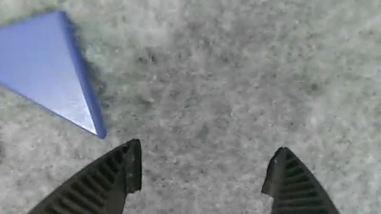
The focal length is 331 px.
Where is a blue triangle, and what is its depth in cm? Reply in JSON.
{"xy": [39, 72], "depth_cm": 12.2}
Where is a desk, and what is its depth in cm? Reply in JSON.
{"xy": [214, 32], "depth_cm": 12.9}
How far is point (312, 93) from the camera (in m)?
0.134
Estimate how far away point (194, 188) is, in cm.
13.9
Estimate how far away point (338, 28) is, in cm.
13.1
